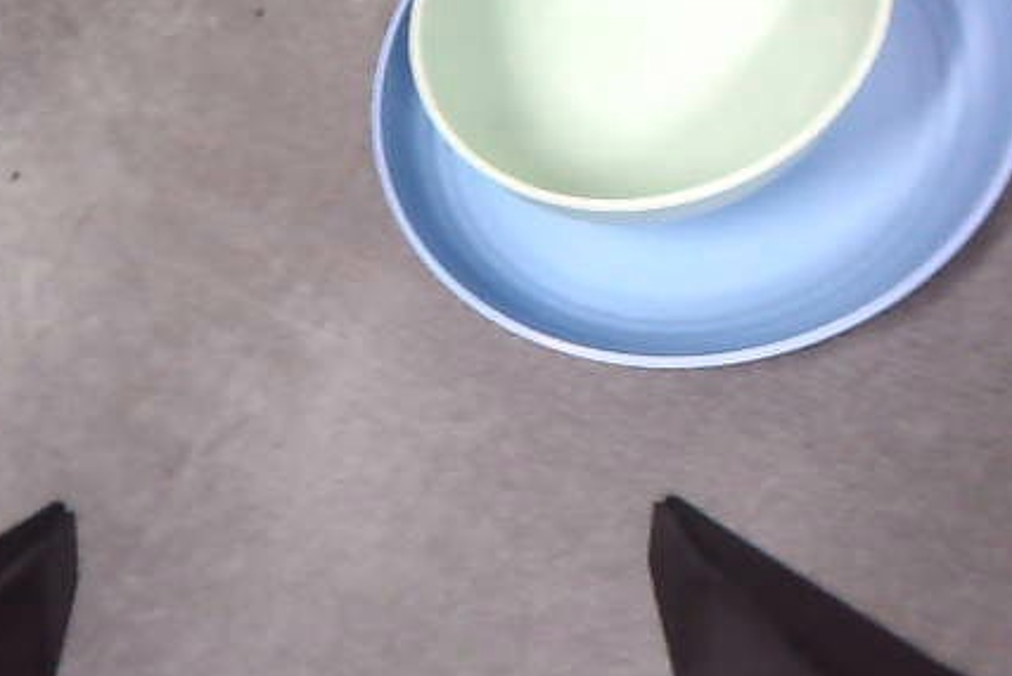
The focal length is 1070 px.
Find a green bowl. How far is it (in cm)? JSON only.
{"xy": [652, 10], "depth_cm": 37.8}
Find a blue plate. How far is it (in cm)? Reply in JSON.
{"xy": [761, 276], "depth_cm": 33.0}
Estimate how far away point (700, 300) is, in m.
0.334
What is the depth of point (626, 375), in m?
0.338
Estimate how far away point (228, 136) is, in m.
0.419
